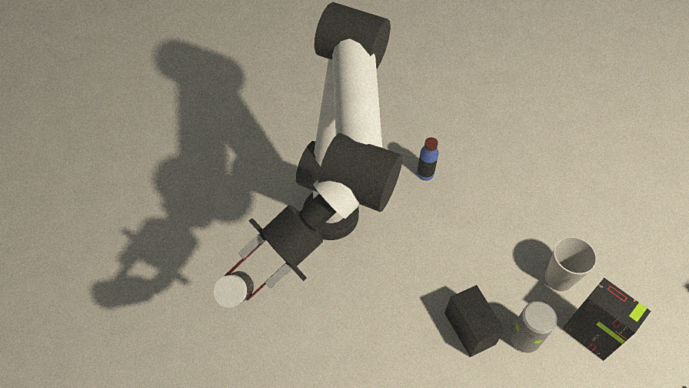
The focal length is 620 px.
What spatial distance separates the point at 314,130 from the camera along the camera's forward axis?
1.583 m

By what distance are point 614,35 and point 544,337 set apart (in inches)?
39.49

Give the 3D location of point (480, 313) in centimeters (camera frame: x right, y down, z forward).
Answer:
(27.0, 23.7, 122.1)

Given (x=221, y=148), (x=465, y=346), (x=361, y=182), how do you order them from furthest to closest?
(x=221, y=148)
(x=465, y=346)
(x=361, y=182)

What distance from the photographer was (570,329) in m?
1.274

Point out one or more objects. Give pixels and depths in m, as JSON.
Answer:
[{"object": "can", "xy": [533, 326], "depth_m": 1.173}, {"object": "box", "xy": [606, 319], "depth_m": 1.161}, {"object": "bottle", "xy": [234, 289], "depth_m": 0.962}]

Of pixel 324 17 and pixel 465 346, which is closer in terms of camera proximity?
pixel 324 17

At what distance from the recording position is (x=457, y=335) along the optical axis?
1286 mm

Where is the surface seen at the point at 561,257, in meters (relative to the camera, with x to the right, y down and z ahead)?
(0.473, 0.138, 1.343)

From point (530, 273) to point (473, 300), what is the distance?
205 mm

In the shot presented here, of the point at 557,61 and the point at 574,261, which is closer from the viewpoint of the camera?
the point at 574,261

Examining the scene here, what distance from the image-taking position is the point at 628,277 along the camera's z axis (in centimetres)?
136.1

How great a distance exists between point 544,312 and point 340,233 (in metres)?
0.465

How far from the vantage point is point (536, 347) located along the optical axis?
4.078ft

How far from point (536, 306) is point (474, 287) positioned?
0.126 m

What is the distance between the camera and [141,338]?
128.8 cm

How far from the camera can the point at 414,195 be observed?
1476 mm

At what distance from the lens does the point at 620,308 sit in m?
1.147
